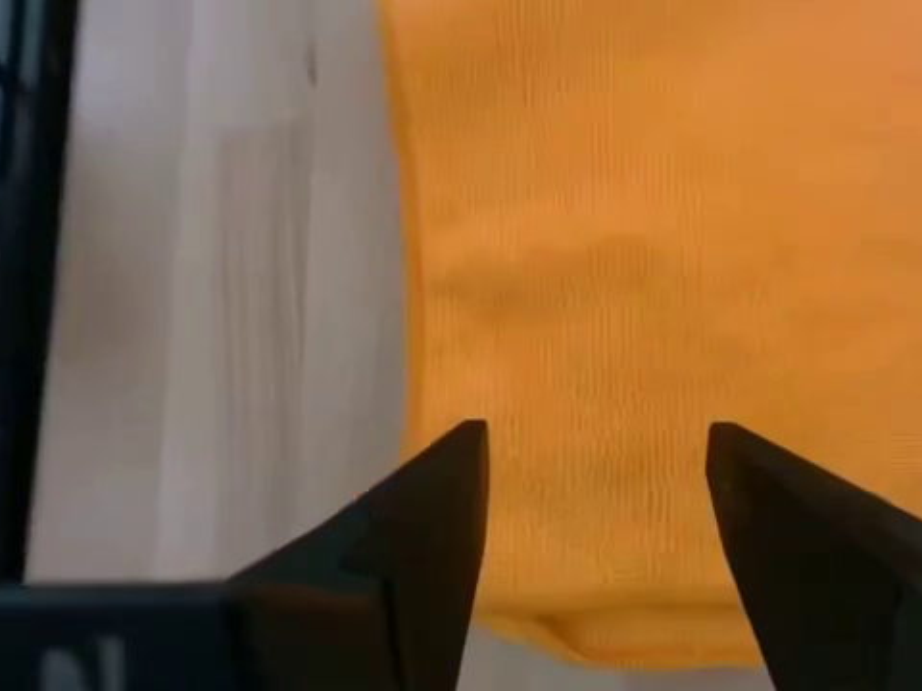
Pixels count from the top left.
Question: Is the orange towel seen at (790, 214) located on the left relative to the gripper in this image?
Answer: No.

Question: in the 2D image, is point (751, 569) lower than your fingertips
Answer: Yes.

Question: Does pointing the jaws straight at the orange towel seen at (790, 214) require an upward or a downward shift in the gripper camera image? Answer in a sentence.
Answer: To point right at the orange towel seen at (790, 214), the image-frame shift for the gripper is up.

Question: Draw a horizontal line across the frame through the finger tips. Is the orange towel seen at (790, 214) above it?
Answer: Yes.

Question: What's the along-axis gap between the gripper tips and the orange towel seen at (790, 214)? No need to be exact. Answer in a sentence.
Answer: To be level with the orange towel seen at (790, 214), the gripper must still advance 70 mm.

